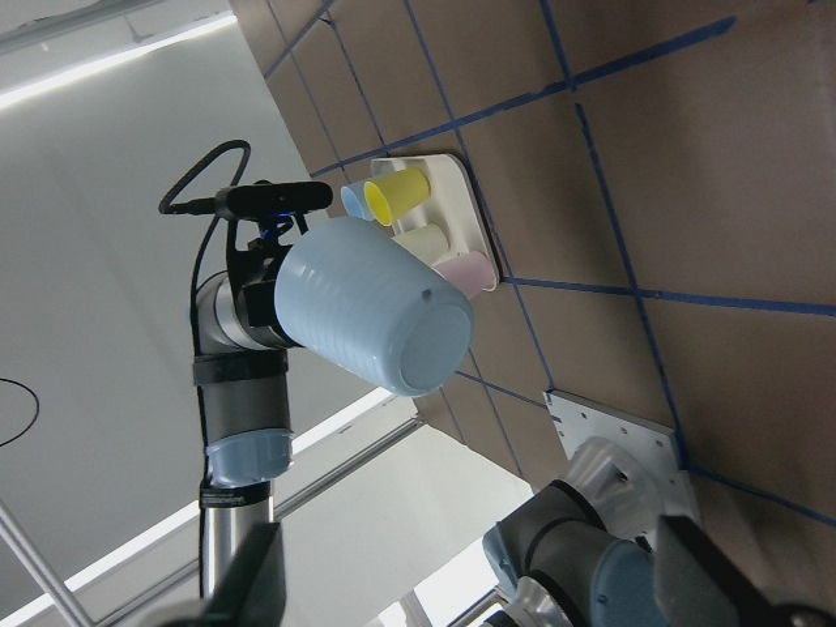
Prompt: What is the true length of the IKEA cup located at (358, 301), not its size in pixels?
A. 123 millimetres
B. 228 millimetres
Response: A.

Prompt: Please work out how wide the IKEA cup located at (358, 301) is.
A. 27 millimetres
B. 79 millimetres
C. 46 millimetres
Response: B.

